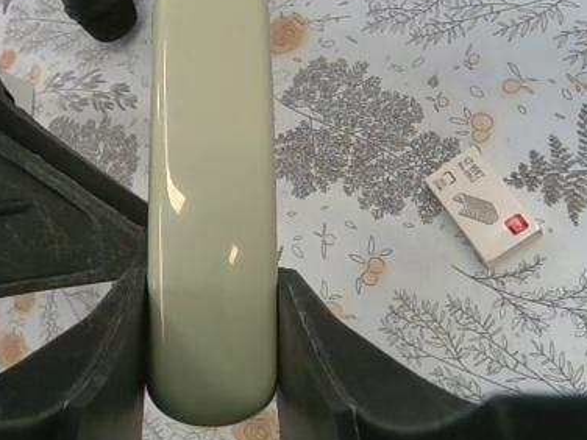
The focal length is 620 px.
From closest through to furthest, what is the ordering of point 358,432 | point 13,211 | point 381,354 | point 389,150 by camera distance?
point 358,432
point 381,354
point 13,211
point 389,150

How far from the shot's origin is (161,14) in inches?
5.40

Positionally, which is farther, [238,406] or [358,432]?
[238,406]

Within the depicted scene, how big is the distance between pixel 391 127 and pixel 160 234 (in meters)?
0.256

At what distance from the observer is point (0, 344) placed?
454mm

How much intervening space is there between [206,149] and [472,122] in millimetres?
244

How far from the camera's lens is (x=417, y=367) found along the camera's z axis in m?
0.330

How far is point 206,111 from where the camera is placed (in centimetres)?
13.3

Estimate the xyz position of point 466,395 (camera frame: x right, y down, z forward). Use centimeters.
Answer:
(8.5, 8.7, 31.9)

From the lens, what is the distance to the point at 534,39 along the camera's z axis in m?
0.339

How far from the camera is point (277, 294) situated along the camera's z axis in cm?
13.2

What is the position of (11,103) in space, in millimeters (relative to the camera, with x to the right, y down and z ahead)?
(-97, -40, 201)

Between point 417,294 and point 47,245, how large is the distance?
0.224 metres

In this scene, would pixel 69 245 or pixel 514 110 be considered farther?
pixel 514 110

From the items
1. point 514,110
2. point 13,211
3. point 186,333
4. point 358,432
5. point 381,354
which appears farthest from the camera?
point 514,110

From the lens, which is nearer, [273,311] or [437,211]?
[273,311]

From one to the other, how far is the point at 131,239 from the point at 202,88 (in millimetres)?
50

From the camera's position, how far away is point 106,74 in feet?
1.518

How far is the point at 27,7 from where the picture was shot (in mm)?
520

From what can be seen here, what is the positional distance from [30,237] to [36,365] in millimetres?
83

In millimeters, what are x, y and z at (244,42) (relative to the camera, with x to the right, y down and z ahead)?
(-11, -40, 138)

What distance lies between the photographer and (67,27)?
491 mm
